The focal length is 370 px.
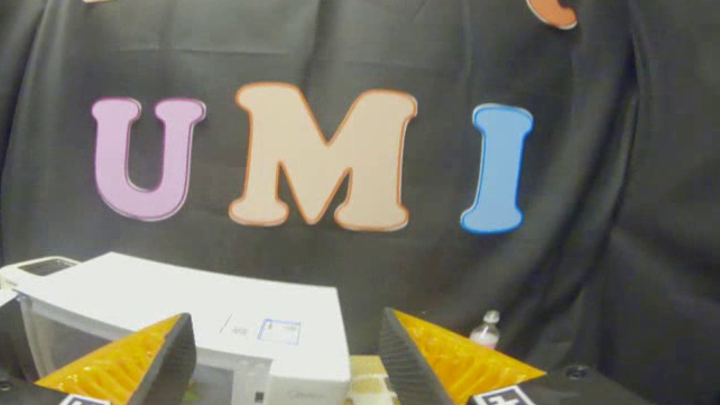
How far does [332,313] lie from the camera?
47.0cm

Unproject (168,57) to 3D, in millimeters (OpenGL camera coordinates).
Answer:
(-409, 359, -642)

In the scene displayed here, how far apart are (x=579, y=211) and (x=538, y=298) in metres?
0.265

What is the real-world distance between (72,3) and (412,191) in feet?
3.392

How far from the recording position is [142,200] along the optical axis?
0.669 meters

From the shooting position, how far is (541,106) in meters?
0.734

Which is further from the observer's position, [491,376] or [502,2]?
[502,2]

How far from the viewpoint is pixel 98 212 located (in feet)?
2.146

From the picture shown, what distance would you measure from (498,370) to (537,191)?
0.768 metres

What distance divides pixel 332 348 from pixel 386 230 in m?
0.392

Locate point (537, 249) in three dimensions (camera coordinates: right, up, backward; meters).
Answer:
(0.430, -0.135, -0.779)

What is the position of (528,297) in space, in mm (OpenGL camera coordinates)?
(441, -280, -818)

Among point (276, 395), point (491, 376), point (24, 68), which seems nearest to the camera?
point (491, 376)

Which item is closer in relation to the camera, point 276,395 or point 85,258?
point 276,395

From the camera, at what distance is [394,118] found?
0.702 metres

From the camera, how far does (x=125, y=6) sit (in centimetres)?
60.6

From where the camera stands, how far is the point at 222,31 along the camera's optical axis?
653 millimetres

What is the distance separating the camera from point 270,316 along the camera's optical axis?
42.6 centimetres

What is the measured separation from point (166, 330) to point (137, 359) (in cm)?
2.7

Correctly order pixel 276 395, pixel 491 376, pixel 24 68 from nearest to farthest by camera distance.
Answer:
pixel 491 376 < pixel 276 395 < pixel 24 68

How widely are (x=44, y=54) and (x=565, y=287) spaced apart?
1550mm

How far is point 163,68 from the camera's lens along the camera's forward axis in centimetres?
64.3

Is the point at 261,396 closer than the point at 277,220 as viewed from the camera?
Yes
